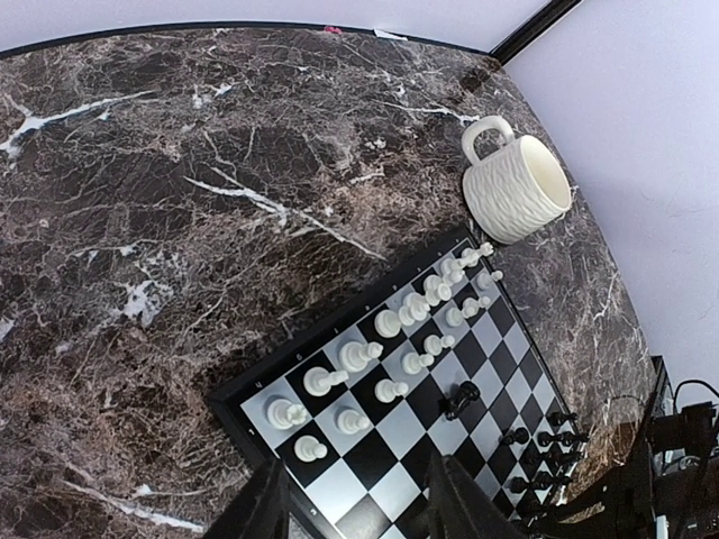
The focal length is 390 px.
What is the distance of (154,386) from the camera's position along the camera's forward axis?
19.9 cm

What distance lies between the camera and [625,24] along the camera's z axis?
1.587ft

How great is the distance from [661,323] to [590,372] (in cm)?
35.6

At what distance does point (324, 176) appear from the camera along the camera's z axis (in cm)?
31.5

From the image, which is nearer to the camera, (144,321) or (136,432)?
(136,432)

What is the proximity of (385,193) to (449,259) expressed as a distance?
8.4 cm

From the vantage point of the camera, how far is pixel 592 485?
228 millimetres

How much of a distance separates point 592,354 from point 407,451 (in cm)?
35.9

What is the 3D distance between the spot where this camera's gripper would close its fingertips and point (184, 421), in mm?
150

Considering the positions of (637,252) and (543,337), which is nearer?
(543,337)

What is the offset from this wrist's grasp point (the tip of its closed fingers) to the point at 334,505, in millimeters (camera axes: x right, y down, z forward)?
(-12, 92, 117)

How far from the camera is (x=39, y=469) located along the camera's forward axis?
0.146 metres

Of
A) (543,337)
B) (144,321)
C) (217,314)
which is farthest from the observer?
(543,337)

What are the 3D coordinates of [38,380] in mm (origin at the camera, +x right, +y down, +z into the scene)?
(-176, 62, 163)

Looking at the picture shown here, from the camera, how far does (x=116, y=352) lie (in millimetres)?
193

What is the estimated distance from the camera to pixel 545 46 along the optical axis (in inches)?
24.60

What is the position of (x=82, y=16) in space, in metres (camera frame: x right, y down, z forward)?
(-0.236, -0.225, 0.231)

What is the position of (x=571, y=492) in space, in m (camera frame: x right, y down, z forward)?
(0.256, 0.256, 0.344)

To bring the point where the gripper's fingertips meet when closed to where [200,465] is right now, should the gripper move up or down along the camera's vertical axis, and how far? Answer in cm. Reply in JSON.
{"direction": "down", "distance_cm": 6.0}

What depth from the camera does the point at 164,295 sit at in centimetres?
22.0

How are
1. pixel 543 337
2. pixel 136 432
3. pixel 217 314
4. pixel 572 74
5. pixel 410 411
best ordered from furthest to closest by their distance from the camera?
pixel 572 74 → pixel 543 337 → pixel 410 411 → pixel 217 314 → pixel 136 432

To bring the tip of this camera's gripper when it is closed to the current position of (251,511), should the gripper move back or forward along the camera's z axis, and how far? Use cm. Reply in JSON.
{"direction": "back", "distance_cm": 2.5}

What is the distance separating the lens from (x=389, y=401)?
0.248m

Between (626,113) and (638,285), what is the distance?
0.337 metres

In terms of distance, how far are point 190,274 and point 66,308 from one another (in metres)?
0.083

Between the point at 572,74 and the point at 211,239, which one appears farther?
the point at 572,74

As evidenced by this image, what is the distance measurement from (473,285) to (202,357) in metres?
0.236
